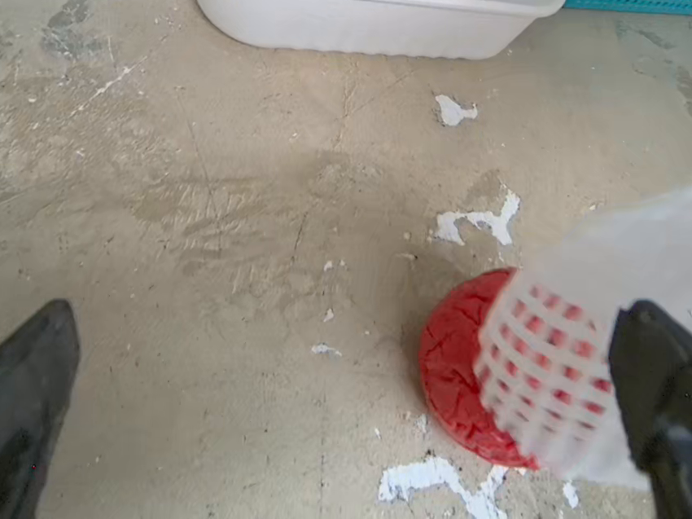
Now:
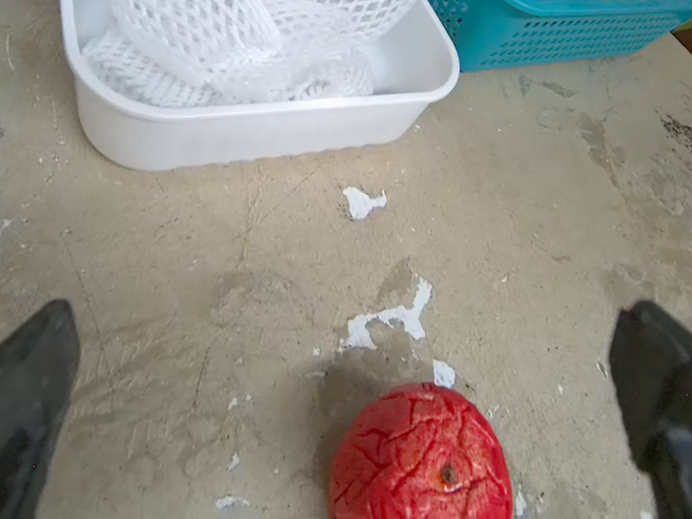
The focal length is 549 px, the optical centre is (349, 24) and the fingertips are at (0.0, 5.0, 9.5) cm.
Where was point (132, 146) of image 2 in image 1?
[243, 16]
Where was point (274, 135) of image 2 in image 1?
[376, 30]
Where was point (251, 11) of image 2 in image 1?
out of view
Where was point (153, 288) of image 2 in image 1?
[256, 150]
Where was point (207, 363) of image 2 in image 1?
[305, 226]
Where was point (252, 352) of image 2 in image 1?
[347, 224]
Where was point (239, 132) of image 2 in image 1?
[345, 19]
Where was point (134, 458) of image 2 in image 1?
[239, 293]
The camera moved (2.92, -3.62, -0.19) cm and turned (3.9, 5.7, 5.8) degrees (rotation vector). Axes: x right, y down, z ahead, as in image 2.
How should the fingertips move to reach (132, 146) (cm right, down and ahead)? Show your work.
Same point in image 1: (243, 16)
Lens distortion: small, but non-square pixels can throw off triangulation
Estimated depth ≈ 27.4 cm
Right of the camera ≈ -10.9 cm
Down from the camera ≈ 5.7 cm
Offset = (right, down, depth) − fingertips = (-10.9, 5.7, 27.4) − (0.0, 5.0, 9.5) = (-10.9, 0.7, 17.9) cm
If I closed now, would that point be between the fingertips? no
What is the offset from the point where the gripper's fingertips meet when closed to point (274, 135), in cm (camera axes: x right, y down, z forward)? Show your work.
Same point in image 1: (376, 30)
Lens distortion: small, but non-square pixels can throw off triangulation
Estimated depth ≈ 30.5 cm
Right of the camera ≈ -4.2 cm
Down from the camera ≈ 5.8 cm
Offset = (right, down, depth) − fingertips = (-4.2, 5.8, 30.5) − (0.0, 5.0, 9.5) = (-4.2, 0.8, 21.0) cm
If I closed now, would that point be between the fingertips? no
